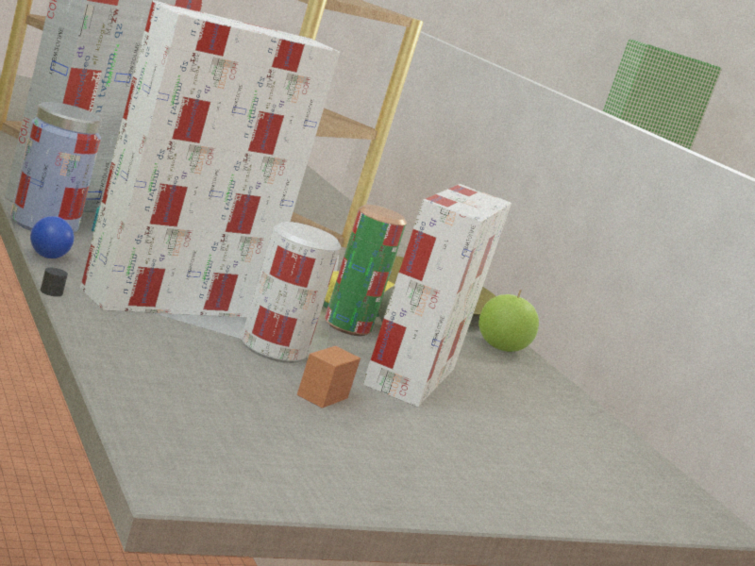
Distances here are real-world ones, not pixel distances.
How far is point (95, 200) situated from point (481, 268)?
496 millimetres

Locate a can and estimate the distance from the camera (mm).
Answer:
(365,270), 1248 mm

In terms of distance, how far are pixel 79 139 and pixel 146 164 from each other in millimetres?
201

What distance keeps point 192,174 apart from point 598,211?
73.8 cm

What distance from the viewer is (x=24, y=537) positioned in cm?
233.0

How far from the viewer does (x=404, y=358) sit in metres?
1.125

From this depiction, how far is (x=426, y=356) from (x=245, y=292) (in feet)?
0.686

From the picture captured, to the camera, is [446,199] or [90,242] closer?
[446,199]

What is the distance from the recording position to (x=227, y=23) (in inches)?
43.02

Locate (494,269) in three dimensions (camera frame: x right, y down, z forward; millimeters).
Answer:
(185, -22, 1881)

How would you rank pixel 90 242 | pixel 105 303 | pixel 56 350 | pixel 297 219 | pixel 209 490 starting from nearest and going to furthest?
1. pixel 209 490
2. pixel 56 350
3. pixel 105 303
4. pixel 90 242
5. pixel 297 219

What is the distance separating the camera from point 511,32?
3.596m

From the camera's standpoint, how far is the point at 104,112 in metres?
1.363

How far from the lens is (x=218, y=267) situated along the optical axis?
46.30 inches

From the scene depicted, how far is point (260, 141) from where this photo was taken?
1.147 meters

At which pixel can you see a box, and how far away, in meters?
(205, 163), 1.120 meters

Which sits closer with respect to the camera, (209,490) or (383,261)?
(209,490)

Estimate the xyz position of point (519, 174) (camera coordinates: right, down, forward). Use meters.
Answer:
(0.221, -0.169, 1.859)

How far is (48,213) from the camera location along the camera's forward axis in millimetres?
1266
